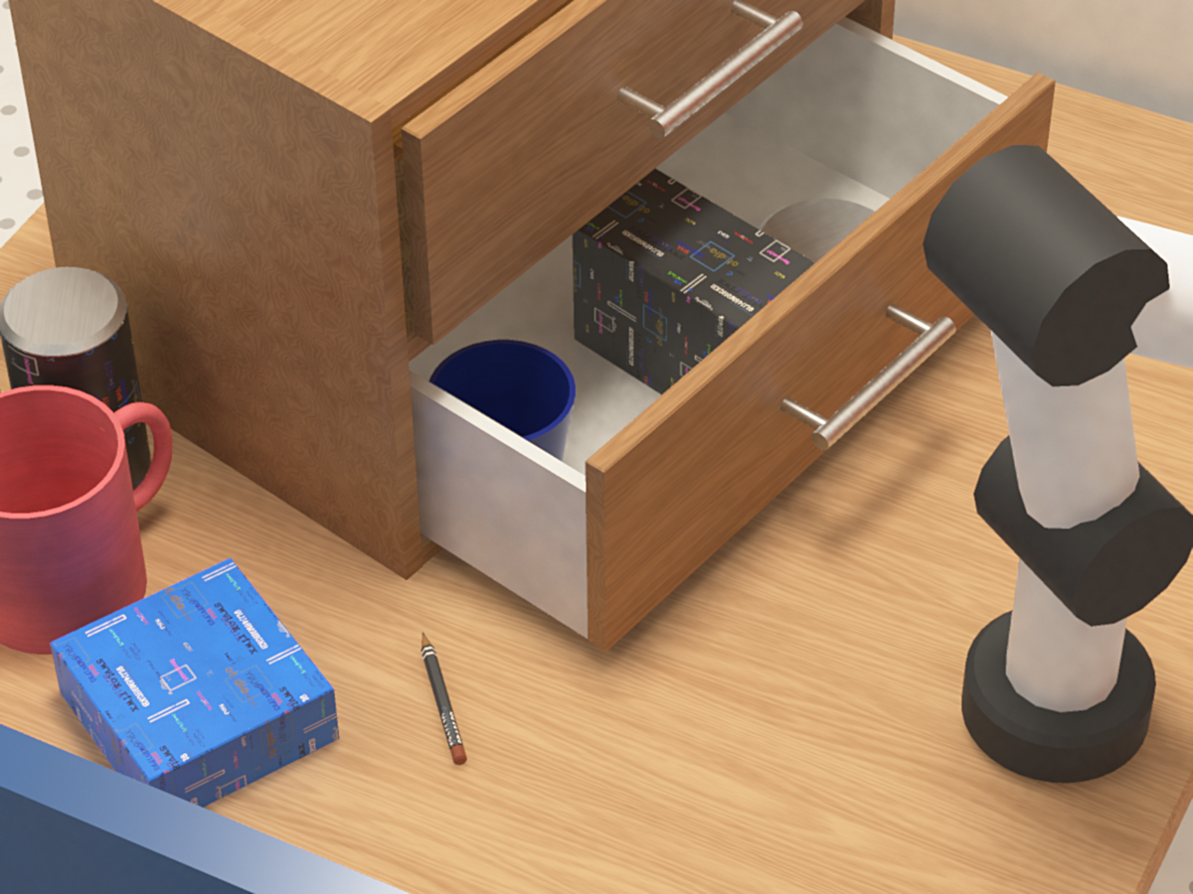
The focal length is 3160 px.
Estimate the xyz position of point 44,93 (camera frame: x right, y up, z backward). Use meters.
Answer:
(-0.281, 0.180, -1.604)

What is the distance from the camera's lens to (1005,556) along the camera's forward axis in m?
1.652

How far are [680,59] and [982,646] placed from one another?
13.03 inches

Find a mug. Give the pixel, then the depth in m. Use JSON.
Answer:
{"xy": [82, 537], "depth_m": 1.559}

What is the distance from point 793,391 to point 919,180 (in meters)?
0.130

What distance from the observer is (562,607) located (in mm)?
1597

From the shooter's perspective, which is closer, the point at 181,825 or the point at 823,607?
the point at 181,825

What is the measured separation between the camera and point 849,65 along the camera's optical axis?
1783 mm

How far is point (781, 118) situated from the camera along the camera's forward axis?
1.849 metres

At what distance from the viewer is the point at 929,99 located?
5.760 ft

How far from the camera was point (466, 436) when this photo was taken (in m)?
1.564

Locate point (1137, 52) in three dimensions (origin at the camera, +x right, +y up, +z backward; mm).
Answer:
(326, 238, -1902)

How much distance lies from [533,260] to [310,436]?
155 mm

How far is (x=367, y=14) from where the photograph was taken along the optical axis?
147.7cm

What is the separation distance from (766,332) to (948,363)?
0.222 metres

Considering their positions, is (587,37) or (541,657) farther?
(541,657)

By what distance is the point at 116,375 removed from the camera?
5.326ft

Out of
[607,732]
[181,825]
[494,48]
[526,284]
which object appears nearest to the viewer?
[181,825]
